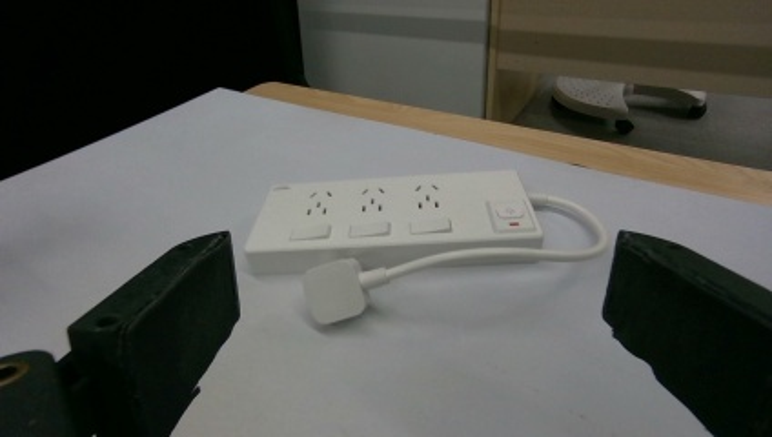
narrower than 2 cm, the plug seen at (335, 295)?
Nope.
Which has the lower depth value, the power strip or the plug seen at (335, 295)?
The plug.
